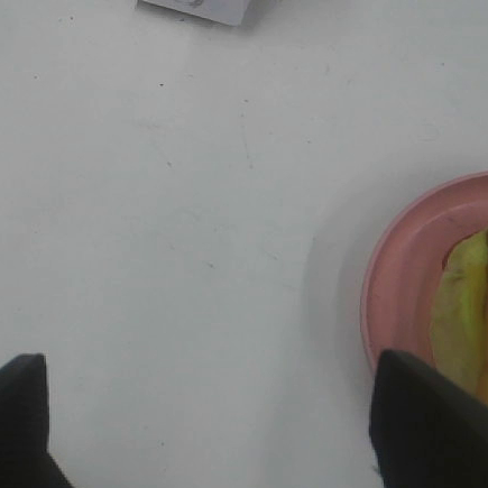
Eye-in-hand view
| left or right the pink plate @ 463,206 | right |
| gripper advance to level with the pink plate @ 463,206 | 0.260 metres |
